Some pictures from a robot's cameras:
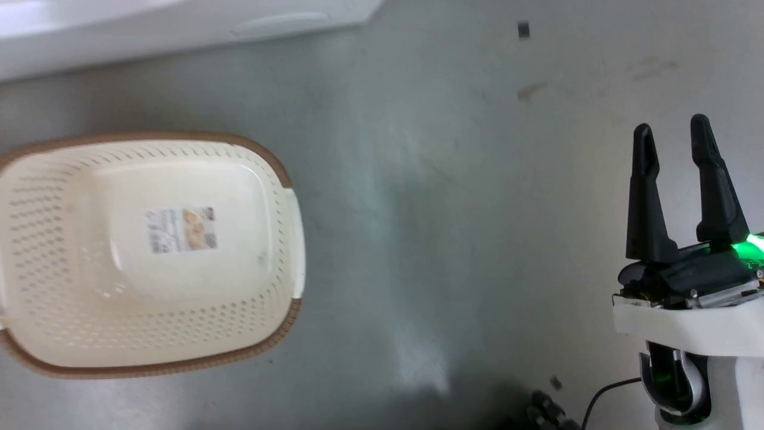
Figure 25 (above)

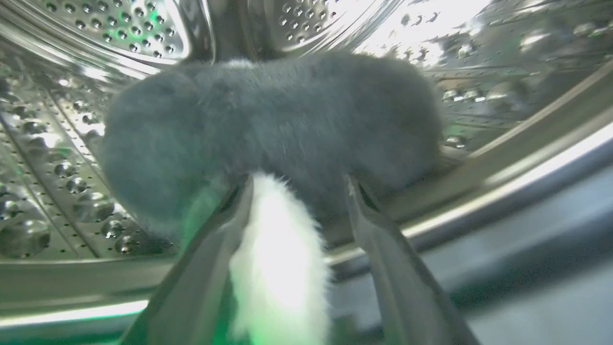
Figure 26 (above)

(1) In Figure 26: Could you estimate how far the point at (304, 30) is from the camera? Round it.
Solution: 33 centimetres
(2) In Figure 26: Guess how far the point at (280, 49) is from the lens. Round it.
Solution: 35 centimetres
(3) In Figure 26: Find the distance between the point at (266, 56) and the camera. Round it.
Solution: 35 centimetres
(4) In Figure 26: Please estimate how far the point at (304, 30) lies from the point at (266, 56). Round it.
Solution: 7 centimetres
